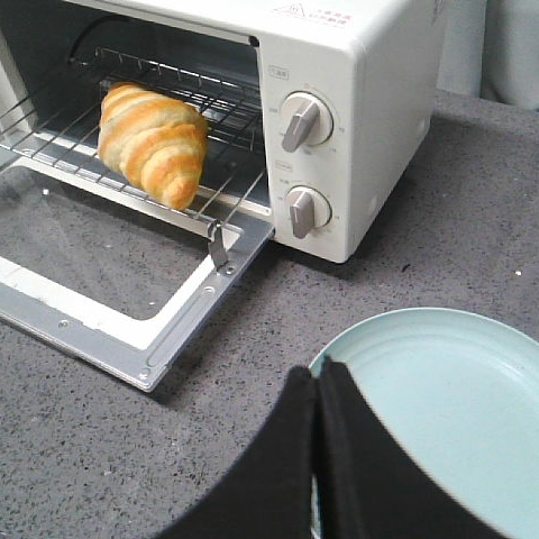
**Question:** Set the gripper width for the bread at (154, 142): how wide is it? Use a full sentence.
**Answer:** The bread at (154, 142) has a width of 8.0 cm.

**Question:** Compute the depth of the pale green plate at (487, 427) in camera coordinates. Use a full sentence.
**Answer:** From the lens, the pale green plate at (487, 427) is about 35.9 cm away.

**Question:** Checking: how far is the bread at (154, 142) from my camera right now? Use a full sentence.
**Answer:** Measured from the camera, the bread at (154, 142) is 39.5 cm away.

